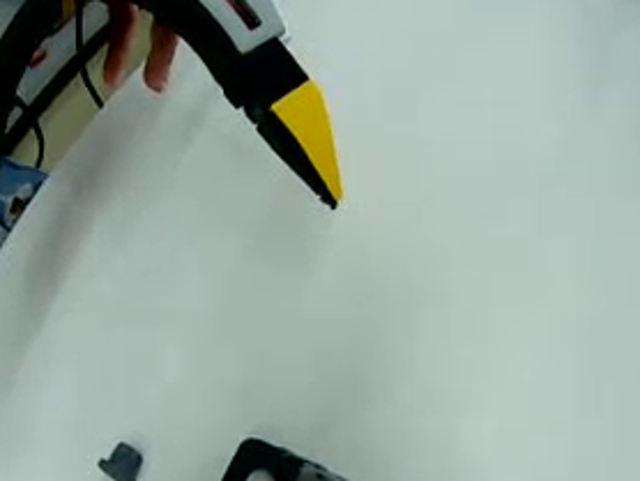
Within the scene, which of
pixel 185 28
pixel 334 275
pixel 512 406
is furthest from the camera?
pixel 334 275

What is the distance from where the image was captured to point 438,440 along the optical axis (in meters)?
0.187

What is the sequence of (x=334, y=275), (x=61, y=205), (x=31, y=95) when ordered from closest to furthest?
(x=334, y=275) < (x=61, y=205) < (x=31, y=95)

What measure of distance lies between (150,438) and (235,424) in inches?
1.57

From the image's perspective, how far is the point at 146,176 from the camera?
25.8 centimetres

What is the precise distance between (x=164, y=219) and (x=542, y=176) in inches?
7.90

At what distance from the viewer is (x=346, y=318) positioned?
214mm

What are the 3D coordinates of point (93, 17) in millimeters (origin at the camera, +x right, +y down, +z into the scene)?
(-722, -788, 1378)

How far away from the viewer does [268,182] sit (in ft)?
0.821

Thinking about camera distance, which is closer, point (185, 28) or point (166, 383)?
point (185, 28)

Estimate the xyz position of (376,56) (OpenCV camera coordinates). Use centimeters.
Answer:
(3.4, -11.9, 29.4)

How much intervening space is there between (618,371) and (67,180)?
0.314 metres

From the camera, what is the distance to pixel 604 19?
0.330 metres

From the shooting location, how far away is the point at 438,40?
303mm

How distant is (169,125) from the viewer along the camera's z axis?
27.5 cm

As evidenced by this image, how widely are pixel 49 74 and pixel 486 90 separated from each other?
1.418 metres

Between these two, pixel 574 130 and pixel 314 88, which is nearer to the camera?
pixel 314 88

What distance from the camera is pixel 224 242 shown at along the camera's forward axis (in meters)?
0.235

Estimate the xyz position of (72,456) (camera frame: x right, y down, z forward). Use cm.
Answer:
(-11.7, 9.3, 18.9)

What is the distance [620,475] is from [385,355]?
12.6 cm

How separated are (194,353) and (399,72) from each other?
20.1cm

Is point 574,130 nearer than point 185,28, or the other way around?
point 185,28

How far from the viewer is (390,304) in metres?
0.216
